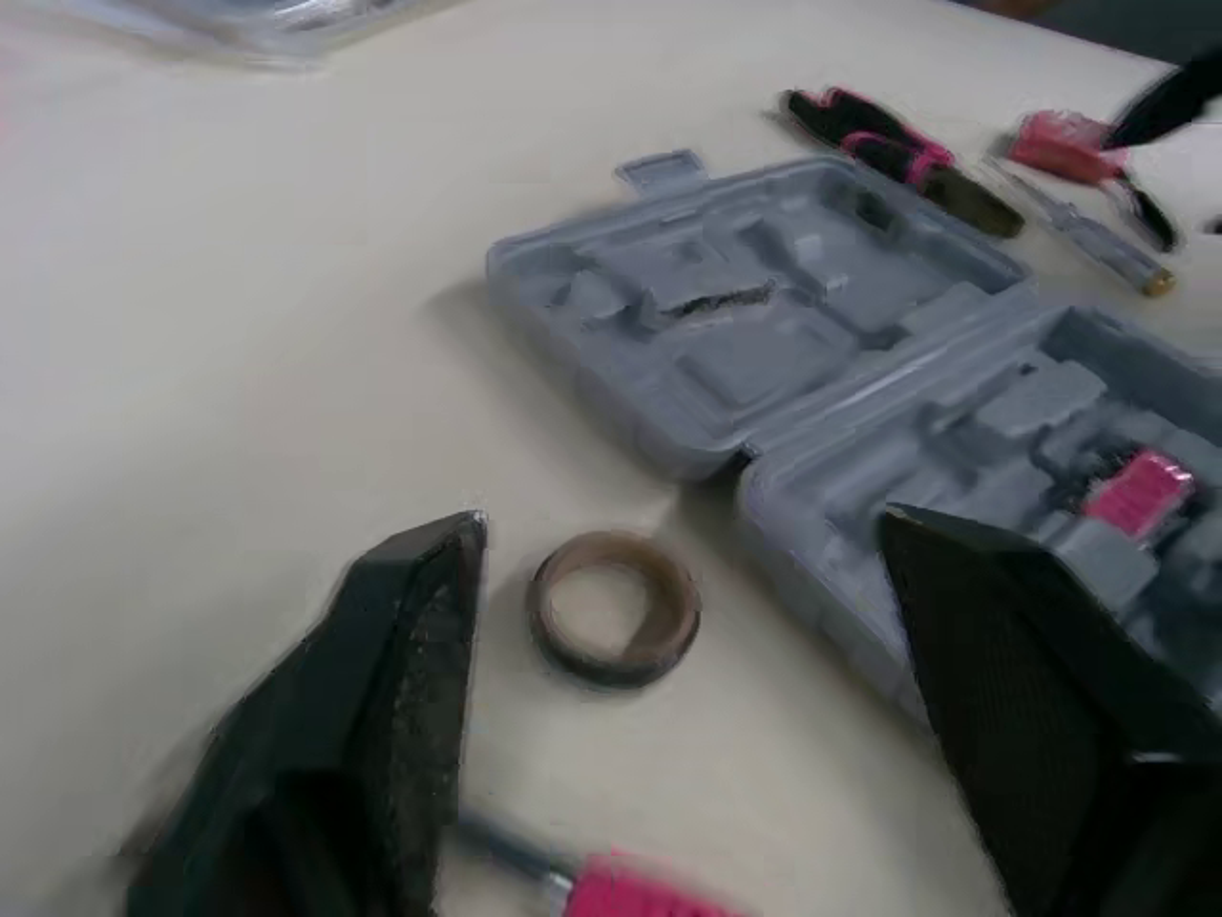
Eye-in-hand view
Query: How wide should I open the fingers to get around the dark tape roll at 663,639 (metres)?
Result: Just about 0.040 m.
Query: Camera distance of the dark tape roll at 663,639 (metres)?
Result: Around 0.183 m.
